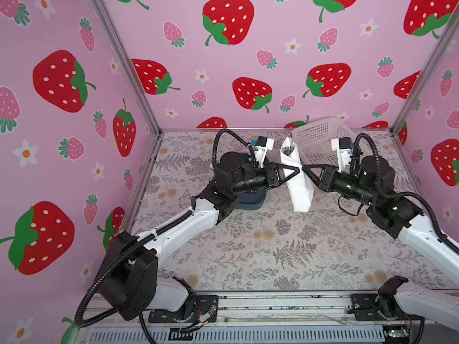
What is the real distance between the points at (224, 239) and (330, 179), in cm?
48.2
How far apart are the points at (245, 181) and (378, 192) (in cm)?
32.0
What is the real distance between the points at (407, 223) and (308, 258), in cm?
42.7
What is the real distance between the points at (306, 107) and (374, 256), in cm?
68.1
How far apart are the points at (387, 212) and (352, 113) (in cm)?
77.7
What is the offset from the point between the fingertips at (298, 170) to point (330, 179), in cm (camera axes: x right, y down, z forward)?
6.7, 1.6, -8.8
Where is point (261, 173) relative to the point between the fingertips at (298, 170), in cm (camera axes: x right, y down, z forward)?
-10.4, 0.4, -4.2
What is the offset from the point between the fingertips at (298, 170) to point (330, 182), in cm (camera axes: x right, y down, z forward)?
6.7, 2.5, -8.7
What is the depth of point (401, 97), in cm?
113.8
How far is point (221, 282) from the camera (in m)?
0.807
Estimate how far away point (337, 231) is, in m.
0.913
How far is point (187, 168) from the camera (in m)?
1.103
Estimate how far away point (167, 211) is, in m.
0.966
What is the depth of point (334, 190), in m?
0.645
